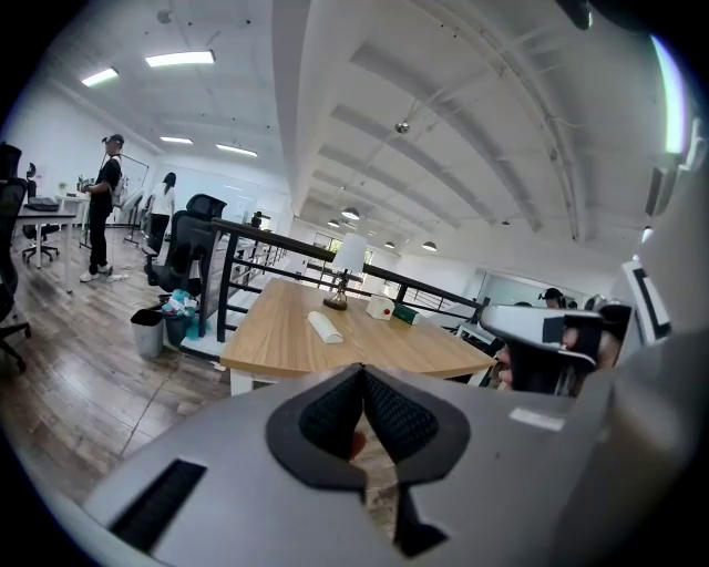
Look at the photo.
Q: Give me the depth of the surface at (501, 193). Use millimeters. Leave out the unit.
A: 2990
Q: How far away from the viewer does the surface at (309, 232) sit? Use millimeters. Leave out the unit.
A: 6167
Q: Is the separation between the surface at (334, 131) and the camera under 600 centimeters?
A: yes
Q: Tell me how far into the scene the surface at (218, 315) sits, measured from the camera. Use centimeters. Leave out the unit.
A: 104.1
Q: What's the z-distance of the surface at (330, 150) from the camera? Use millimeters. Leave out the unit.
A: 3802
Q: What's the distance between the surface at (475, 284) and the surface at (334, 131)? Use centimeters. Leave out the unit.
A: 664.5
